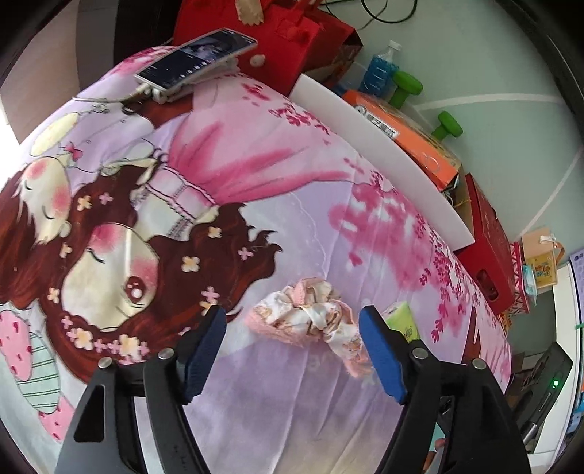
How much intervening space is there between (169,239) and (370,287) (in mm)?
189

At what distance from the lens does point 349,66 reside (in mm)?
414

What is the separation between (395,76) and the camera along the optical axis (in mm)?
350

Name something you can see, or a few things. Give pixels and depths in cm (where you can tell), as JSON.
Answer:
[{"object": "orange box", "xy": [405, 134], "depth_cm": 28.8}, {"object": "bedsheet", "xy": [255, 174], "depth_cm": 20.1}, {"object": "phone", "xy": [195, 60]}, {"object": "pink scrunchie", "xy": [310, 317], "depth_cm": 14.6}]

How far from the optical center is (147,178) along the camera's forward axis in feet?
0.503

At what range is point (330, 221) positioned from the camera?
21.8 cm

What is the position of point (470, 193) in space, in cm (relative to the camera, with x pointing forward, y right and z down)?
(43.0, 46.8, -15.1)

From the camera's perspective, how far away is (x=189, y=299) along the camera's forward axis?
0.473ft

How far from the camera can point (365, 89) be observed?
1.356 feet

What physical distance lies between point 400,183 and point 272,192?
22.5 centimetres

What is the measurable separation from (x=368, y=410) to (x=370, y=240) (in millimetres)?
179

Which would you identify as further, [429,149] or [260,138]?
[429,149]

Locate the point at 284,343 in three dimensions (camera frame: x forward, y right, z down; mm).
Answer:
(161, -5, 71)

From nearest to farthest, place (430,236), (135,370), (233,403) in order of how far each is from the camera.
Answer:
(135,370)
(233,403)
(430,236)

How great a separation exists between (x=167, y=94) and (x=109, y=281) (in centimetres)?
20.1

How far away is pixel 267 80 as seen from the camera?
285mm

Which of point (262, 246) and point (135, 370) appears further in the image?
point (262, 246)

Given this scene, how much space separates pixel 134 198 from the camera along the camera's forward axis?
0.473 feet
